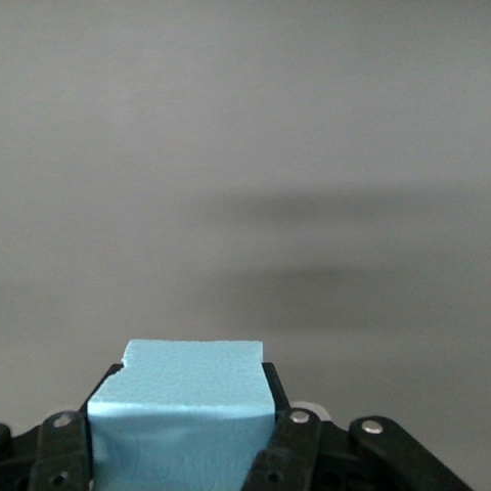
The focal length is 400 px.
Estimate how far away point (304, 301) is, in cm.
42.5
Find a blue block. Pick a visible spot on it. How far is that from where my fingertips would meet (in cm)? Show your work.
Where the fingertips would meet: pixel (193, 399), depth ≈ 16.4 cm
Blue block: pixel (181, 419), depth ≈ 11.3 cm
Forward = object depth - fingertip depth = 11.3 - 16.4 = -5.1 cm
Right of the fingertips ≈ 0.0 cm
Down from the fingertips ≈ -1.4 cm
Total distance = √(forward² + right² + down²) = √((-5.1)² + 0.0² + (-1.4)²) = 5.3 cm
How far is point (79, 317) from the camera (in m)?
0.44
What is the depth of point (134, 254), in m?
0.41
